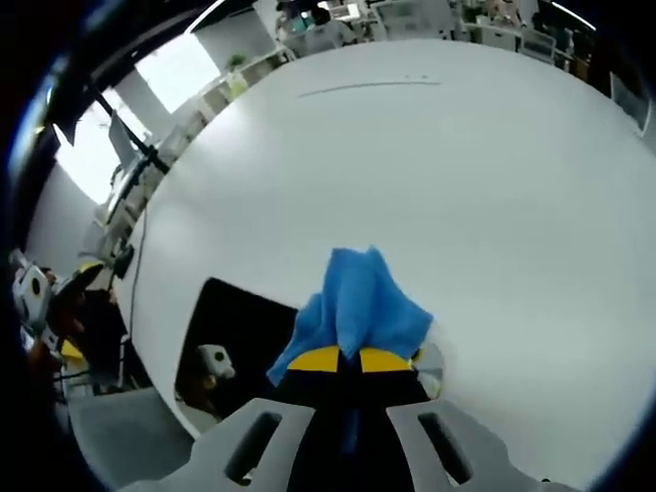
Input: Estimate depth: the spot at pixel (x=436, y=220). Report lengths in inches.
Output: Close to 6.2 in.
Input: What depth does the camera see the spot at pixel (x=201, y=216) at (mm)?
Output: 271 mm, roughly.
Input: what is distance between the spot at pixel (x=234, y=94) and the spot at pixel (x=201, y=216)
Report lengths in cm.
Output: The distance is about 395.8 cm.
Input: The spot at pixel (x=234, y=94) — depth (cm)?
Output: Somewhere near 271.6 cm.
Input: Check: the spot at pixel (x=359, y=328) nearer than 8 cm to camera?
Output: no
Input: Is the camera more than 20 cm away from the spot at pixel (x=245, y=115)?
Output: yes
